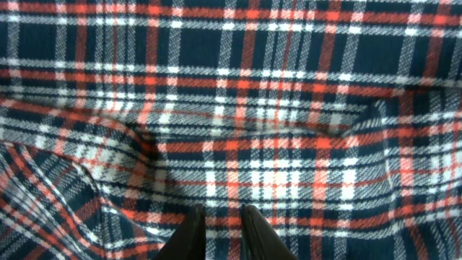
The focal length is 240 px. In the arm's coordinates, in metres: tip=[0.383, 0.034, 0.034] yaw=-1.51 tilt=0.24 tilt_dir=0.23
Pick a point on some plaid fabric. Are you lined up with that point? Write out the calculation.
Plaid fabric: pixel (276, 105)
Where the gripper would land: (230, 189)
Error right in the picture ≈ 0.024 m
Error up in the picture ≈ 0.041 m
Picture right, in the arm's axes = (cos(yaw), sin(yaw)) = (cos(-1.51), sin(-1.51)) = (0.061, -0.998)
Picture up, in the arm's axes = (-sin(yaw), cos(yaw)) = (0.998, 0.061)
Move = error right × picture right + error up × picture up = 0.024 × (0.061, -0.998) + 0.041 × (0.998, 0.061) = (0.042, -0.021) m
Goal = tip + move = (0.383, 0.034) + (0.042, -0.021) = (0.425, 0.013) m
Length of the move = √(0.042² + (-0.021)²) = 0.047 m
Lined up (within 0.02 m)? 0.047 ≥ 0.02, so no
